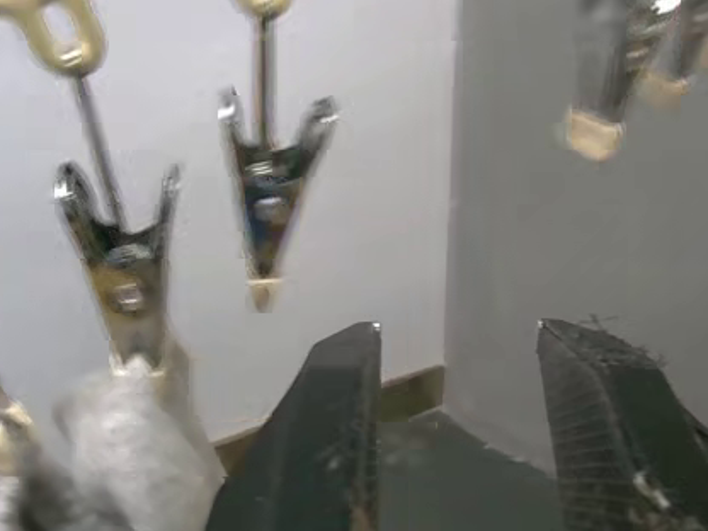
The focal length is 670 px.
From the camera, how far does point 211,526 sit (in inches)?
2.55

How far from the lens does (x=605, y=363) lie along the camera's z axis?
78 mm

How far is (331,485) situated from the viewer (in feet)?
0.213

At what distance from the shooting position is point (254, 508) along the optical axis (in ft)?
0.212

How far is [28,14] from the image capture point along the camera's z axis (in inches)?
5.65

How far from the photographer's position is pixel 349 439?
71mm

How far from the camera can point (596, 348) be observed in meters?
0.082

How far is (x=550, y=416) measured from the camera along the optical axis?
0.090m

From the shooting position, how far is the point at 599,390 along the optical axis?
7.3 centimetres
